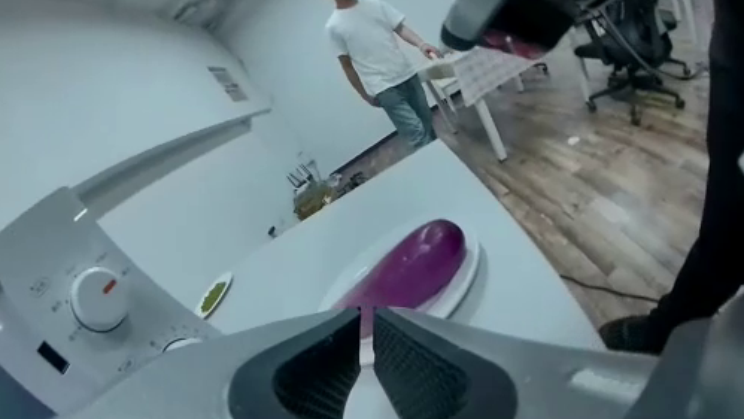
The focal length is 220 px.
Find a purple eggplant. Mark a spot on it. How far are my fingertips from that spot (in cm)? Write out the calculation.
Where the fingertips would meet: at (390, 299), depth ≈ 11.0 cm
Purple eggplant: at (427, 258), depth ≈ 15.3 cm
Ahead = object depth - fingertip depth = 15.3 - 11.0 = 4.3 cm
Right of the fingertips ≈ 2.8 cm
Down from the fingertips ≈ -0.9 cm
Total distance = √(ahead² + right² + down²) = √(4.3² + 2.8² + (-0.9)²) = 5.2 cm
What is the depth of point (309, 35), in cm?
265.6
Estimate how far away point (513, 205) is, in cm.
112.3
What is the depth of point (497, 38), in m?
0.132
